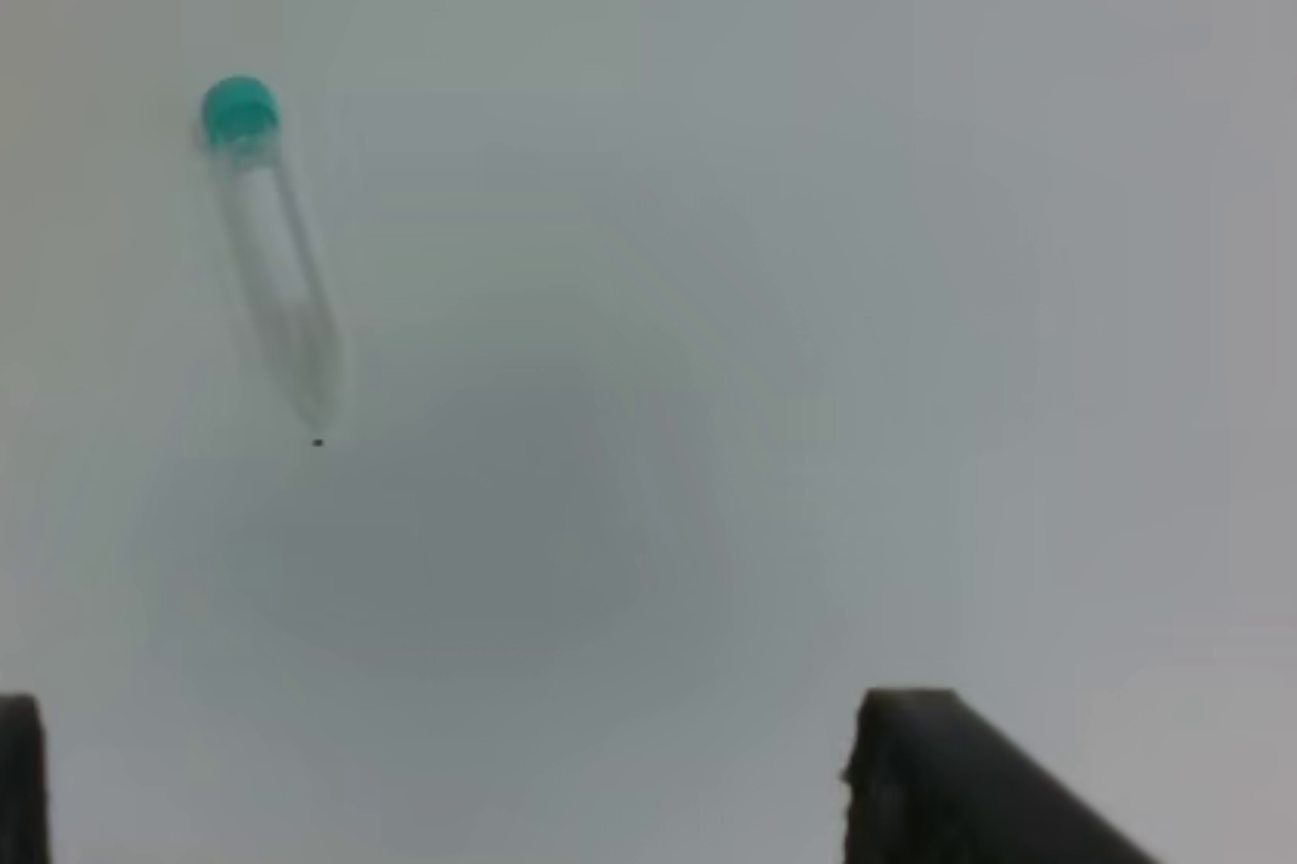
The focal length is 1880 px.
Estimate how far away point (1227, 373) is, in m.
0.47
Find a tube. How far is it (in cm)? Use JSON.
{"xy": [273, 261], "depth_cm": 50.9}
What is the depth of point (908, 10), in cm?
57.5
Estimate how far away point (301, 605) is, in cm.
43.4
